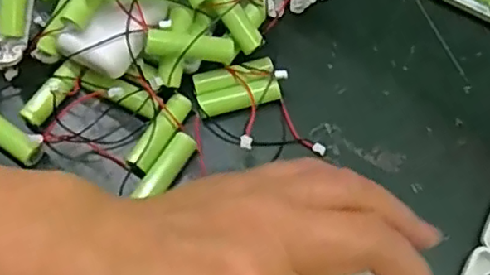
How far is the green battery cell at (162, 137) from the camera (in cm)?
34.2
